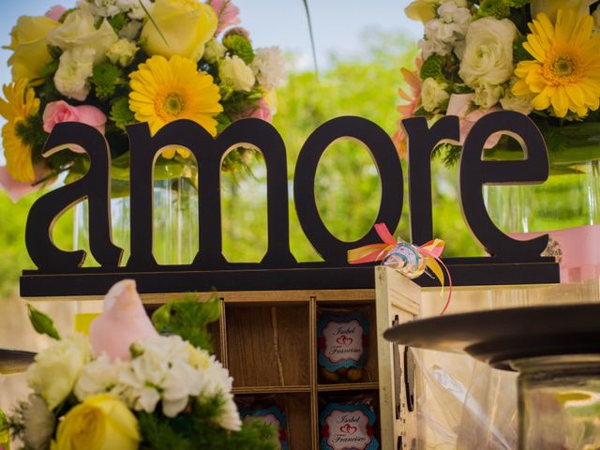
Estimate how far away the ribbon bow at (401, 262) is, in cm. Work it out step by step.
Edge pixels: (347, 251), (448, 306)
True span ≈ 20.4 cm
Span in the image = sqrt((448 - 347)^2 + (306 - 251)^2) = 115 px
Focal length ≈ 970 px
Distance from the camera = focal length * true span / span in the image = 970 * 20.4 / 115 = 172.1 cm
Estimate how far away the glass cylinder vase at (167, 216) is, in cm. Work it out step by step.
Edge pixels: (73, 221), (197, 221)
True span ≈ 28.1 cm
Span in the image = 197 - 73 = 124 px
Distance from the camera = focal length * true span / span in the image = 970 * 28.1 / 124 = 219.8 cm
